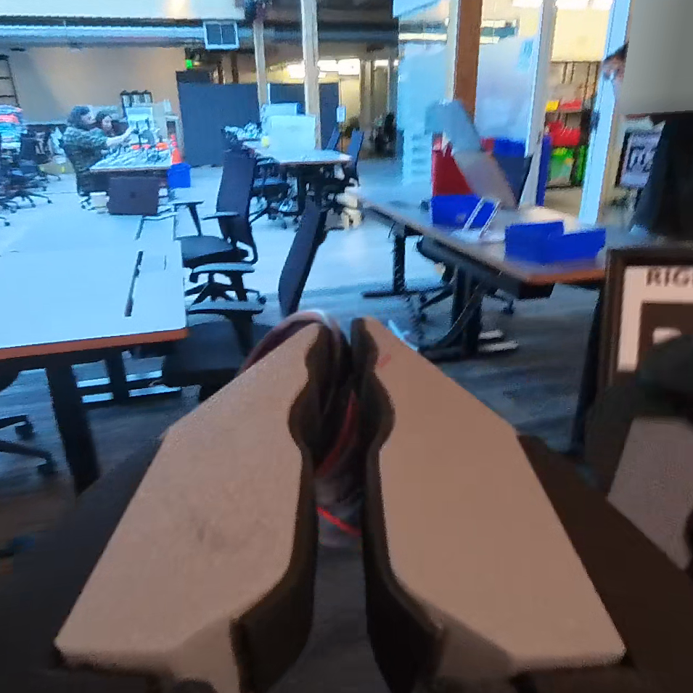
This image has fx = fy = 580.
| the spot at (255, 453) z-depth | 0.09 metres |
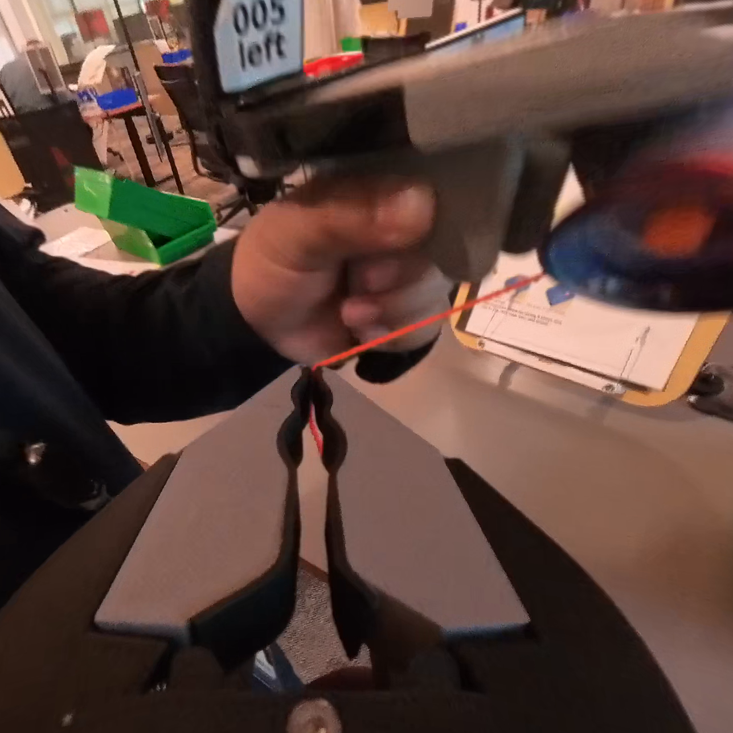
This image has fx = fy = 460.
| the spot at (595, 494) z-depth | 0.60 metres |
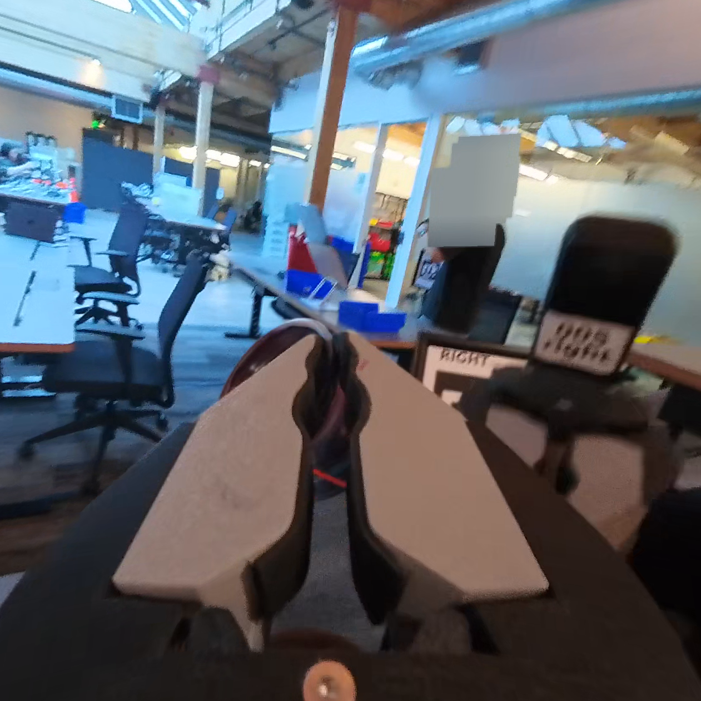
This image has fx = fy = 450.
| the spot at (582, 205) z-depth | 3.60 metres |
